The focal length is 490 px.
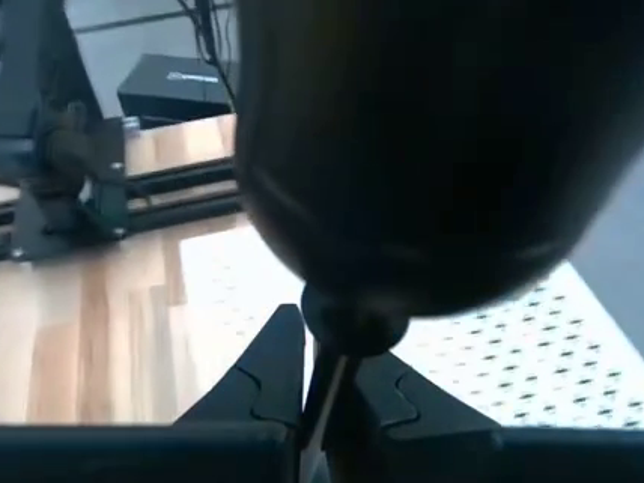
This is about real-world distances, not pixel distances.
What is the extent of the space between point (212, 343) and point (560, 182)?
0.42 m

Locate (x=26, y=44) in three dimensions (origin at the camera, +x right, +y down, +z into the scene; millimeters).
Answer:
(-261, -175, 401)

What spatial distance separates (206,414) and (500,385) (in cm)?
23.5

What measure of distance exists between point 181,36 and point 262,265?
2.16 metres

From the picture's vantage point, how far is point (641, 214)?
5.634 ft

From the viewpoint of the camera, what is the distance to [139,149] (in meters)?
0.60

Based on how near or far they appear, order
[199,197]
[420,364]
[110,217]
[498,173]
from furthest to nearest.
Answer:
[199,197] → [110,217] → [420,364] → [498,173]

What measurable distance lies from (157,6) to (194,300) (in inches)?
99.24

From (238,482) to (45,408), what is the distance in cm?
44.8

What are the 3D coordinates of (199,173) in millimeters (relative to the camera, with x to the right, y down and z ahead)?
(-143, -79, 554)

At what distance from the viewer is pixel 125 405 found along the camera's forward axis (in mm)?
400

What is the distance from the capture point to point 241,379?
0.224 ft

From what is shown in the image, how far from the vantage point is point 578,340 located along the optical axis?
0.28m

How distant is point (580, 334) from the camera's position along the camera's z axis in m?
0.28

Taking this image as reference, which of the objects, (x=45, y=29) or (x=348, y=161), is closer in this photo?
(x=348, y=161)

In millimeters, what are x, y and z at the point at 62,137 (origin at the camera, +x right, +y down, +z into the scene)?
(-244, -98, 432)

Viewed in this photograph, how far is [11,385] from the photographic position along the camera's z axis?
406 mm

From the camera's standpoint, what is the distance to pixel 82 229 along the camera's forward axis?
1.603 ft

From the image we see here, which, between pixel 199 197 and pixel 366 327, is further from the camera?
pixel 199 197

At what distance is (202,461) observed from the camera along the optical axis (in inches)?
1.30

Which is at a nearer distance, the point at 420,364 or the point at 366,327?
the point at 366,327

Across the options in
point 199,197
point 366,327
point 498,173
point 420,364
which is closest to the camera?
point 498,173

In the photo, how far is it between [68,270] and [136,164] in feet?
0.54
